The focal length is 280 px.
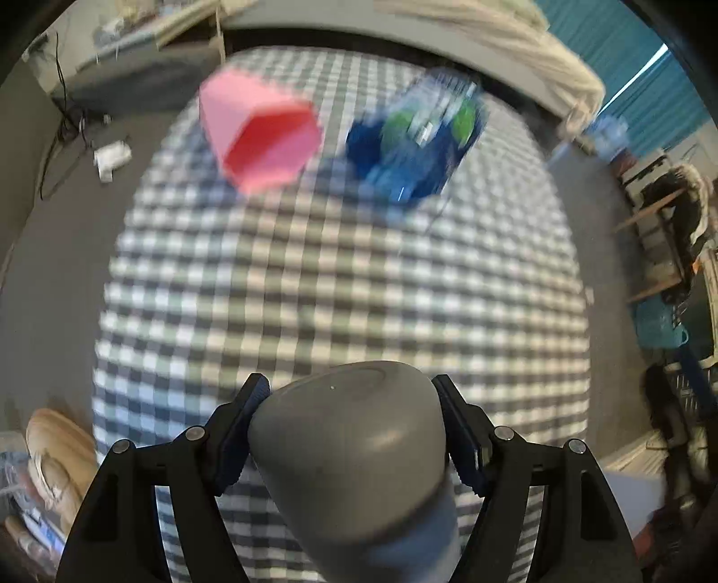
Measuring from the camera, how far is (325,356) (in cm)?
14.8

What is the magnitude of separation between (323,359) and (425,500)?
0.303ft

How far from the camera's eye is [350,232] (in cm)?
16.9

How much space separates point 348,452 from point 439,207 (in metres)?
0.177

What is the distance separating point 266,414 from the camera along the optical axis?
0.081 metres

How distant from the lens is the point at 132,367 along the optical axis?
12.4 cm

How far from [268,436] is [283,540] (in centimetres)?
10.9

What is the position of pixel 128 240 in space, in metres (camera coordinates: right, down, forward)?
(-0.151, -0.046, 0.140)

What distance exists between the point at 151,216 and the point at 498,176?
29.1 cm

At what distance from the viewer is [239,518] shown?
0.380 feet

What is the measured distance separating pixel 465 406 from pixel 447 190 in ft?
0.549

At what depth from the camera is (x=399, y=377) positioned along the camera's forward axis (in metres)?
0.088

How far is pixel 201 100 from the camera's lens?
134 millimetres

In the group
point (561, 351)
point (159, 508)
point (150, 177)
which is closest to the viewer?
point (159, 508)

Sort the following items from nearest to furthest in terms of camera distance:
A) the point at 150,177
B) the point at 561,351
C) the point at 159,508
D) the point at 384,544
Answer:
the point at 384,544
the point at 159,508
the point at 150,177
the point at 561,351

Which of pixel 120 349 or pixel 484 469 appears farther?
pixel 120 349

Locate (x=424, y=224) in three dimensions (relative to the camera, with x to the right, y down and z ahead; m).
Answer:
(0.052, -0.057, 0.180)

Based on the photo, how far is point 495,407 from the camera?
0.158m

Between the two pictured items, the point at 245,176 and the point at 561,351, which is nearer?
the point at 245,176

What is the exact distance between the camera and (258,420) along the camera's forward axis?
82 mm

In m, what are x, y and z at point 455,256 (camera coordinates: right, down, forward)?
(0.073, -0.035, 0.178)

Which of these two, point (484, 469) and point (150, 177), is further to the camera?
point (150, 177)

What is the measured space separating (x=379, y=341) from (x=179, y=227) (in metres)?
0.146
